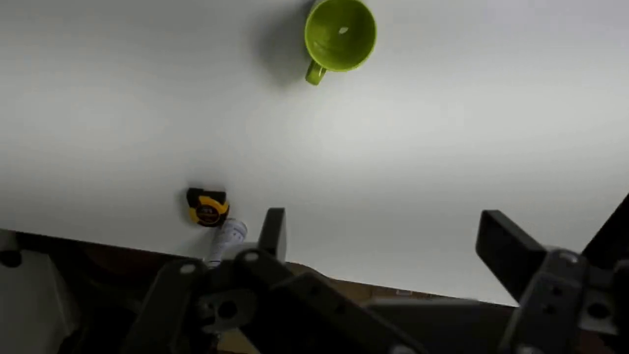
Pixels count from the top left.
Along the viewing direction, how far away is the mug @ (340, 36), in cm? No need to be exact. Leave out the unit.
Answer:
51
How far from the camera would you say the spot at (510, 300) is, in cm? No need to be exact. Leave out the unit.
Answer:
83
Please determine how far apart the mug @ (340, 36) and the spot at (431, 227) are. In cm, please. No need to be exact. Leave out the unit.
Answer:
41
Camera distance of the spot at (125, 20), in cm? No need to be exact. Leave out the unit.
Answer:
50
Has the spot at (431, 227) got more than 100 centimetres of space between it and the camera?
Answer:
no
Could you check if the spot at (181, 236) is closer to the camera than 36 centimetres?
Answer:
no
